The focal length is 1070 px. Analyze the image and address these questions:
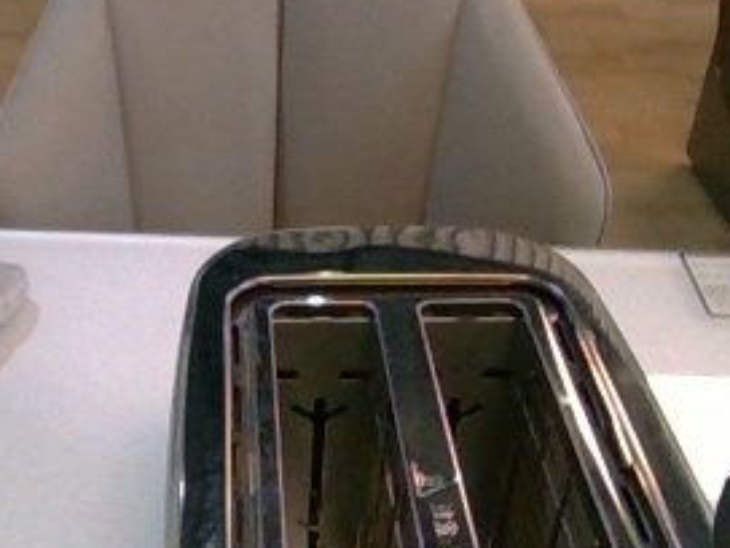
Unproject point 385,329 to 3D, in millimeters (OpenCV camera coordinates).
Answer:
(6, 20, 392)

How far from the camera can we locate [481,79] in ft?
2.925

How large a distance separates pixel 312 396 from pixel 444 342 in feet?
0.175

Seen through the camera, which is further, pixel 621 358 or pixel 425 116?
pixel 425 116

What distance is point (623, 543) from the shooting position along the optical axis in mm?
322

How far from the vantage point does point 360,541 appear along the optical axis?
1.433 ft

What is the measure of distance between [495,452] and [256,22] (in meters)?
0.564

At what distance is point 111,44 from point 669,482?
0.653m

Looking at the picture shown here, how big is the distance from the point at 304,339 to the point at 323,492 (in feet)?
0.264

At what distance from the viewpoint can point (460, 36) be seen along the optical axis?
2.955ft

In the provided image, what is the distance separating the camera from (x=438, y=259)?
1.371 ft

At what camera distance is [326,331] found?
0.397 m

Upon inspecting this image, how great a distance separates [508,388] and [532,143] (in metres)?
0.480

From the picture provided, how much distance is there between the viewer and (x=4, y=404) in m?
0.610

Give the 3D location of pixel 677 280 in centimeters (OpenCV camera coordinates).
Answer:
(21.1, 0.4, 77.9)

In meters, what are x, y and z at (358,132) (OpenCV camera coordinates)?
(-0.008, -0.121, 0.925)

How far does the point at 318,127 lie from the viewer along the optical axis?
0.925 m

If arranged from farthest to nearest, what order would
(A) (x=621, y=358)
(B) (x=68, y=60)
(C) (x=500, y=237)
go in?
1. (B) (x=68, y=60)
2. (C) (x=500, y=237)
3. (A) (x=621, y=358)

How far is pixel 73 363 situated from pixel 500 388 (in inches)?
12.70

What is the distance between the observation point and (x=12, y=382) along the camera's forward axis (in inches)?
24.66

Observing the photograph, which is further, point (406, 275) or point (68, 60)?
point (68, 60)

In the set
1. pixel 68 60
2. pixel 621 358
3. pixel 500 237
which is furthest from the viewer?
pixel 68 60
